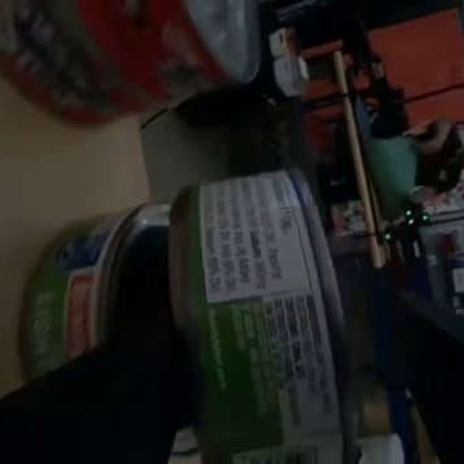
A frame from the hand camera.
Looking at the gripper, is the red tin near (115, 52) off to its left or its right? Left, I think.
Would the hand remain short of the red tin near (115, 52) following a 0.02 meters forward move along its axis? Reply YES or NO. YES
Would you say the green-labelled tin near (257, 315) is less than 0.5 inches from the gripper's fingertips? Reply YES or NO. NO
